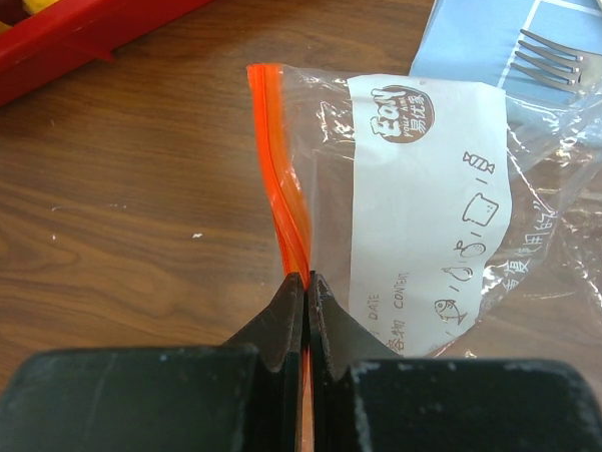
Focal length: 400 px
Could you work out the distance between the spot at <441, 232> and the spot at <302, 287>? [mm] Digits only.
129
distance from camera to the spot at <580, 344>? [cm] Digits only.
24.8
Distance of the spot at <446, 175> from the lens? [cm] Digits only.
22.2
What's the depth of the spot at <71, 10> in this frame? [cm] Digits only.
24.7
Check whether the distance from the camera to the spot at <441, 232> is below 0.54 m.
Yes.
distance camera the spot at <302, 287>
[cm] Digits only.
12.8
